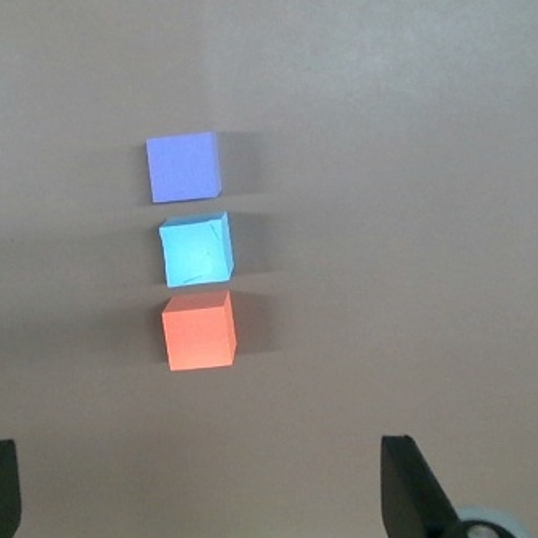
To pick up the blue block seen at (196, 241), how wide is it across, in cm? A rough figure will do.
I'd put it at 6 cm.
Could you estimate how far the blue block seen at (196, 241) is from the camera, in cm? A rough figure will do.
Roughly 58 cm.
